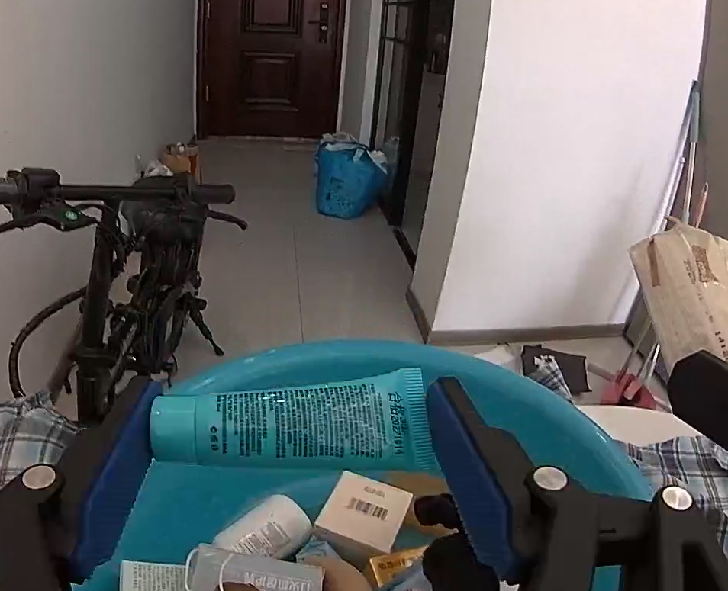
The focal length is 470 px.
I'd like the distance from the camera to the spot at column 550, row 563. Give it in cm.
6.1 cm
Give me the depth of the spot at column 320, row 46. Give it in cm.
348.6 cm
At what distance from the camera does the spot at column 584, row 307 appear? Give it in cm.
181.7 cm
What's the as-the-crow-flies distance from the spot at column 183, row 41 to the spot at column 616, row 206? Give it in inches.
115.2 in
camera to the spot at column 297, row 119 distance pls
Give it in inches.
149.4 in
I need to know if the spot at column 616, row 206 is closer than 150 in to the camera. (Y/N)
Y
